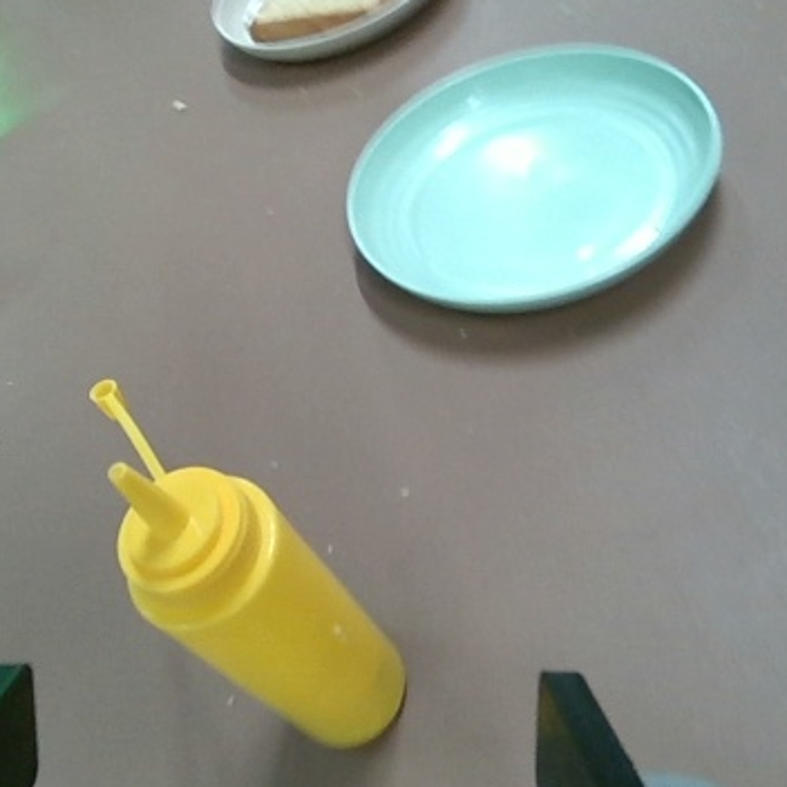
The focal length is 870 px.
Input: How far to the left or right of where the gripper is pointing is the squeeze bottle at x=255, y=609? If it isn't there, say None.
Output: Left 0.015 m.
